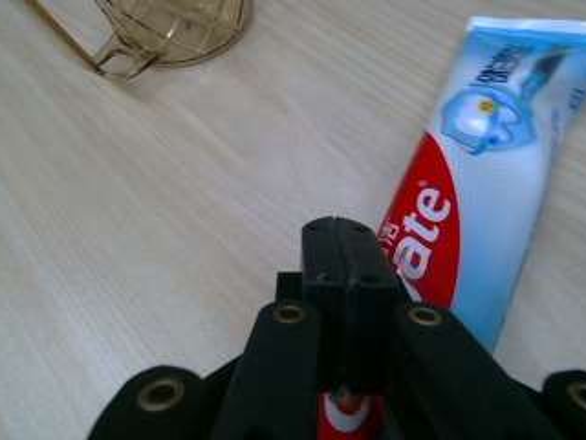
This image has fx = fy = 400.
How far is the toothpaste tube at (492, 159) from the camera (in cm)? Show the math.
True size ≈ 4.0 cm
Endpoints: (427, 131), (546, 182)
Apparent size = √((546 − 427)² + (182 − 131)²) = 129 px
Distance = focal length × true size ÷ apparent size = 400 × 4.0 ÷ 129 = 12.4 cm
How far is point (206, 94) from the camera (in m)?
0.187
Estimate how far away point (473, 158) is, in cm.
12.4
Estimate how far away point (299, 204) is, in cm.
15.5
